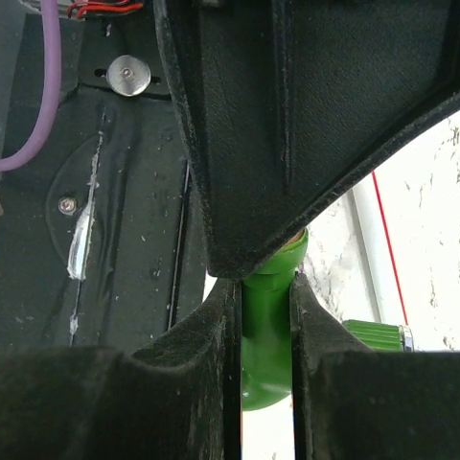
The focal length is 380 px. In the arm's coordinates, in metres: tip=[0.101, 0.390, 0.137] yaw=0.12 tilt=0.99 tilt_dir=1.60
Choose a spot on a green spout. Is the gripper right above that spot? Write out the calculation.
Green spout: pixel (266, 342)
Going straight down, the gripper lands at: (269, 281)
Offset right in the picture ≈ -0.003 m
Offset up in the picture ≈ -0.021 m
Picture right, in the arm's axes = (cos(yaw), sin(yaw)) = (cos(0.12), sin(0.12)) = (0.993, 0.120)
Picture up, in the arm's axes = (-sin(yaw), cos(yaw)) = (-0.120, 0.993)
Move = offset right × picture right + offset up × picture up = -0.003 × (0.993, 0.120) + (-0.021) × (-0.120, 0.993) = (0.000, -0.021) m
Target = tip + move = (0.101, 0.390) + (0.000, -0.021) = (0.101, 0.369) m
Length of the move = √(0.000² + (-0.021)²) = 0.021 m
Lined up (within 0.02 m)? 0.021 ≥ 0.02, so no
